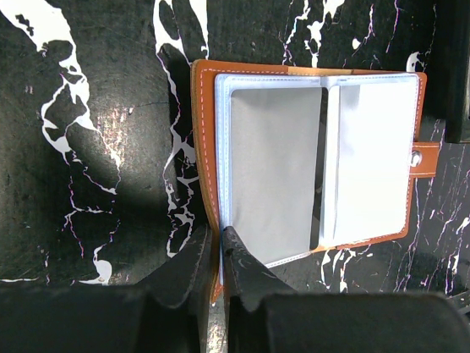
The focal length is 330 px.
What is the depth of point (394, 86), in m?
0.177
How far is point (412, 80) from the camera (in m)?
0.181
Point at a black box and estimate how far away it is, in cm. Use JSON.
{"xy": [466, 60], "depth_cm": 19.0}
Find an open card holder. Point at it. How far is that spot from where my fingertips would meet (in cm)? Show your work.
Where the fingertips would meet: pixel (215, 233), depth ≈ 14.9 cm
Open card holder: pixel (312, 162), depth ≈ 16.4 cm
Ahead = object depth − fingertip depth = 16.4 − 14.9 = 1.5 cm
Right of the fingertips ≈ 4.8 cm
Down from the fingertips ≈ -3.3 cm
Total distance = √(ahead² + right² + down²) = √(1.5² + 4.8² + (-3.3)²) = 6.0 cm
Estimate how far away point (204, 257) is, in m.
0.110
